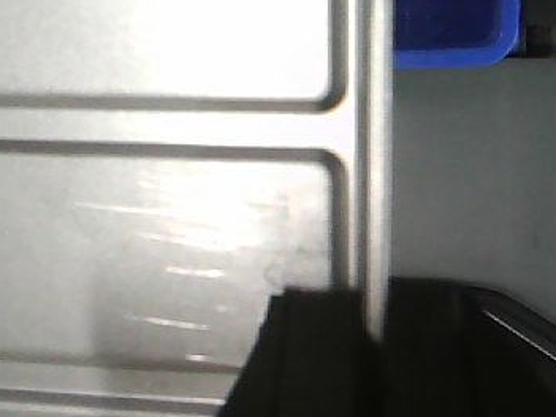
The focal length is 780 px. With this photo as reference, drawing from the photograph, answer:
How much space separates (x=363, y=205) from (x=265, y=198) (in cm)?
1.8

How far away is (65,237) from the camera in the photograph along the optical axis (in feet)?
0.487

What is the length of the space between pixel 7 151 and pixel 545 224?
85.9 centimetres

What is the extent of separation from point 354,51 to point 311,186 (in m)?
0.025

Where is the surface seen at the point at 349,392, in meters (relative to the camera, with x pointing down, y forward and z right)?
(0.021, 0.093, 0.008)

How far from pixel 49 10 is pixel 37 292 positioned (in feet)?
0.173

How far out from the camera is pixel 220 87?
135 millimetres

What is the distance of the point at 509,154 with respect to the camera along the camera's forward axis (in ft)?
3.168

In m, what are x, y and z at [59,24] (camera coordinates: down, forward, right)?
(-0.031, 0.134, -0.036)

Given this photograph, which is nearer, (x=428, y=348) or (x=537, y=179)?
(x=428, y=348)

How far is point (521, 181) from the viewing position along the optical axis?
94.2cm

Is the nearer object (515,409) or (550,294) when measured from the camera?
(515,409)

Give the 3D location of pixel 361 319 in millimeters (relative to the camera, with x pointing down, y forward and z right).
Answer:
(15, 109, 12)

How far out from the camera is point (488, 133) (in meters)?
1.025

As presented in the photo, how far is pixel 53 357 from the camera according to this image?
0.157 meters

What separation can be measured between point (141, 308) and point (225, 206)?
0.026 meters

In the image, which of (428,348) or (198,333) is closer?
(428,348)

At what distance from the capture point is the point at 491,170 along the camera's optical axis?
988mm

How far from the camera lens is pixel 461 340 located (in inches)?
3.95

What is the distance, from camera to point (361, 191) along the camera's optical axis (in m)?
0.134

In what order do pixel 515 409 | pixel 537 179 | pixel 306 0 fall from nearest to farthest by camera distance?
pixel 515 409, pixel 306 0, pixel 537 179

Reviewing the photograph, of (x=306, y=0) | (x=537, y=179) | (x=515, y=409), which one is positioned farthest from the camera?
(x=537, y=179)

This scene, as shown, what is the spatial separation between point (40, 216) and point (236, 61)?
46mm
